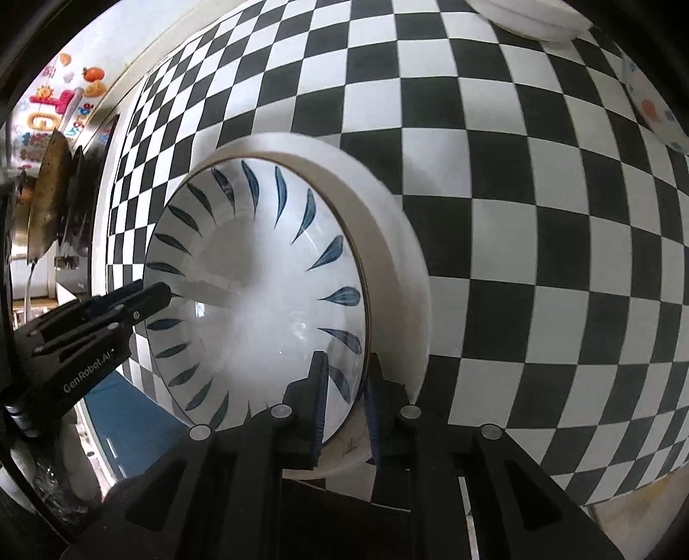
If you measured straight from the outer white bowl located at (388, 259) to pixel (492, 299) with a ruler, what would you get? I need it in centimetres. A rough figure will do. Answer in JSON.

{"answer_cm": 6}

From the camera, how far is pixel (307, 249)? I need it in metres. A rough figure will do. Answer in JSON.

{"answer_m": 0.14}

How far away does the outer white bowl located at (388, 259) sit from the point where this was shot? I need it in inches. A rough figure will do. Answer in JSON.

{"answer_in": 5}

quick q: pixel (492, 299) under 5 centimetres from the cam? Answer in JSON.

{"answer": false}

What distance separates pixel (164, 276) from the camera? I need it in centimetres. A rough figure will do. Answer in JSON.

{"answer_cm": 17}

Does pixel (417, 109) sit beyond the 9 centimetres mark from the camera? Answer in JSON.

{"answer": true}

